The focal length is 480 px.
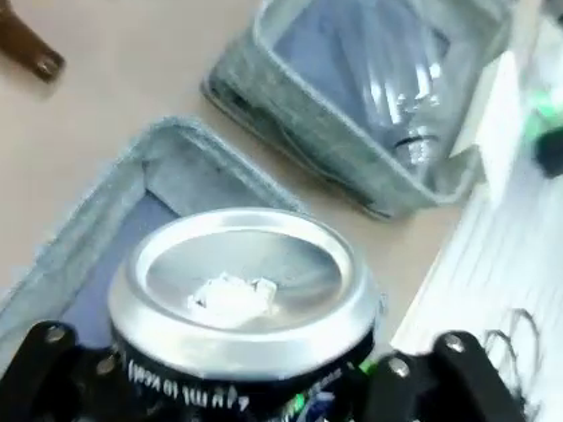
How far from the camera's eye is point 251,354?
100mm

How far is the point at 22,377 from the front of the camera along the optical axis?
0.096m

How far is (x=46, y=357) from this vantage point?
0.103 meters

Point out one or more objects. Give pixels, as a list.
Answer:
- dark can (239, 287)

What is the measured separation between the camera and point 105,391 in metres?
0.098

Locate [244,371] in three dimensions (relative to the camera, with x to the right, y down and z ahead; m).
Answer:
(-0.007, 0.034, 0.099)

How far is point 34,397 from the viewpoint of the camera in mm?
91

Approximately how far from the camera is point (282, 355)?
10.1 centimetres

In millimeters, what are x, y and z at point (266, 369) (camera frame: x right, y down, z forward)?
(-3, 34, 100)

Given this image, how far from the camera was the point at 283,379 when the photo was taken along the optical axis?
0.331 feet

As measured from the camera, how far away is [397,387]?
0.103 metres
